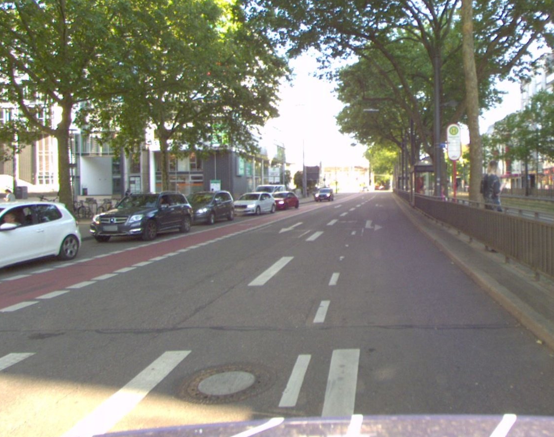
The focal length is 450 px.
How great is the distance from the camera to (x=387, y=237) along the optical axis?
561 inches

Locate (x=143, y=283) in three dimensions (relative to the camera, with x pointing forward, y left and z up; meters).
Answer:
(9.06, 2.37, -1.19)

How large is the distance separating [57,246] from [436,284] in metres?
8.62

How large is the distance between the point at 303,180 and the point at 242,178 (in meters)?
11.9

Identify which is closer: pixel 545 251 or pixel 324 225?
pixel 545 251

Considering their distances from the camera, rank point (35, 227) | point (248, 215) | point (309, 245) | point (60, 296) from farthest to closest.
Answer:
point (248, 215) → point (309, 245) → point (35, 227) → point (60, 296)

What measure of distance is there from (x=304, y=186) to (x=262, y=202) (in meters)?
40.8

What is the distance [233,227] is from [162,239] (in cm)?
433

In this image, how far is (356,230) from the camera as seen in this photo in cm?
1685

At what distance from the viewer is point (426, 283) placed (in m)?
7.35

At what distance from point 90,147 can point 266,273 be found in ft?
231

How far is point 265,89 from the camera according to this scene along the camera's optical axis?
3500cm

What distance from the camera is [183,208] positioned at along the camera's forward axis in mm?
18200

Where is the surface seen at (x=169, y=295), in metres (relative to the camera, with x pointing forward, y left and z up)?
(7.91, 1.67, -1.24)

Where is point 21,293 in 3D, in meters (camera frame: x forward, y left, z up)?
(8.87, 4.31, -1.27)

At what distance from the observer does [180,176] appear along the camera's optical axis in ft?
208

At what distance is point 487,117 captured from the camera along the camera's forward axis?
38.3 meters

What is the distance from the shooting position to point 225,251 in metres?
13.0

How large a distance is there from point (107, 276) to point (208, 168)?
52563 millimetres

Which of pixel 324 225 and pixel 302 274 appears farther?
pixel 324 225

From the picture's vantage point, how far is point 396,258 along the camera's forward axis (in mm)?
10021

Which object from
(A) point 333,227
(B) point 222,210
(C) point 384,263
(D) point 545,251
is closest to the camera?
(D) point 545,251

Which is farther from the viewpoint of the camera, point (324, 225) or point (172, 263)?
point (324, 225)
